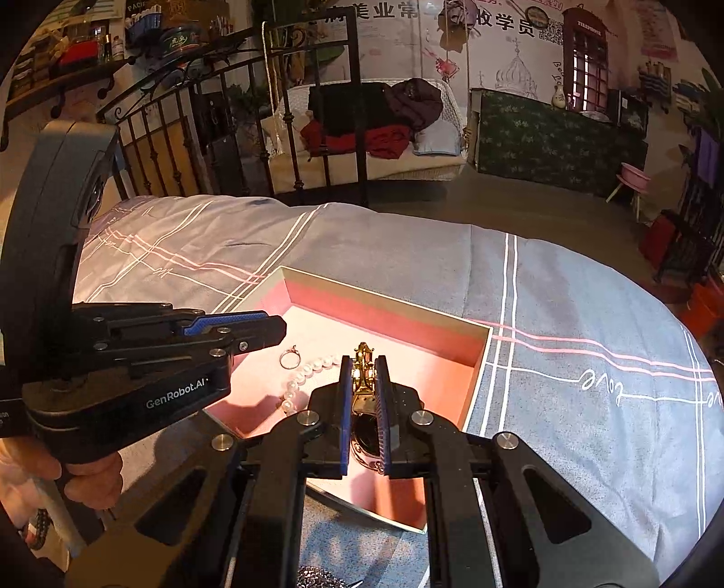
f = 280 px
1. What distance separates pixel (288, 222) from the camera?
Estimated at 0.432 m.
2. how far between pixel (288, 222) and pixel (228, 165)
Close to 1.261 m.
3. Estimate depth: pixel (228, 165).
It's roughly 1.337 m from the lens.
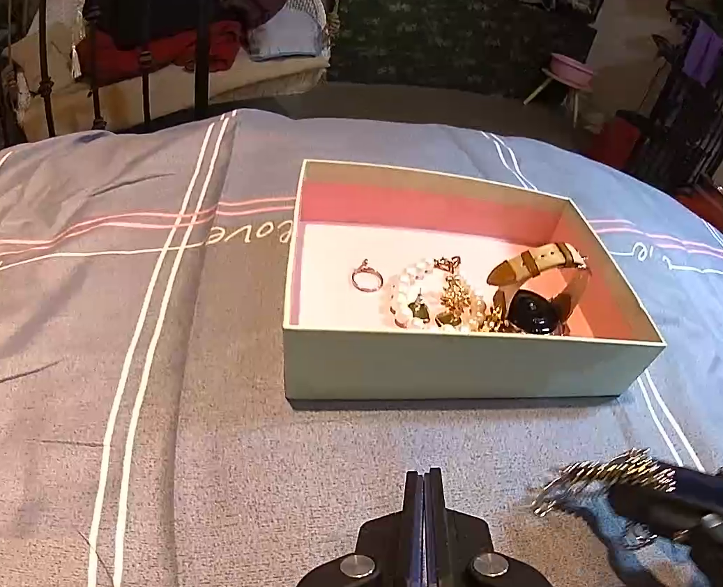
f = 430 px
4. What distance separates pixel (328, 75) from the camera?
Estimated at 2.242 m.
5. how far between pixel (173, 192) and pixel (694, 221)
Close to 0.616 m.
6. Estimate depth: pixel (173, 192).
It's roughly 0.343 m from the lens.
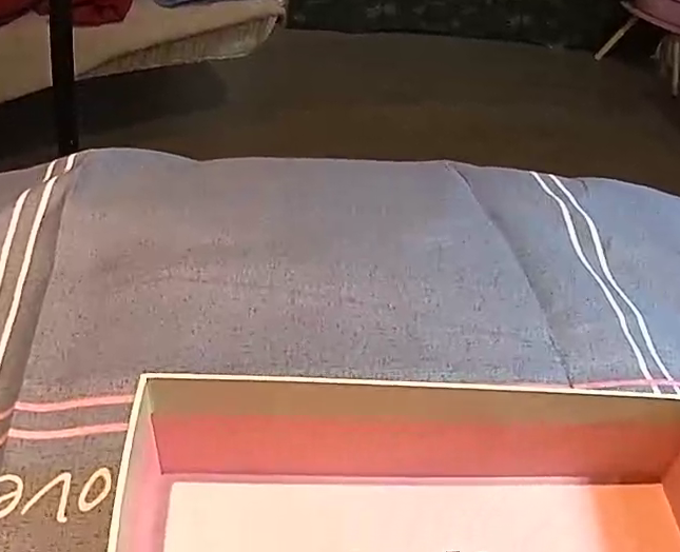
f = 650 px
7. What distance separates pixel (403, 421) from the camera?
Estimated at 0.202 m.
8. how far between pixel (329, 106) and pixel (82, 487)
Close to 1.659 m.
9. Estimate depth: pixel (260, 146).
It's roughly 1.539 m from the lens.
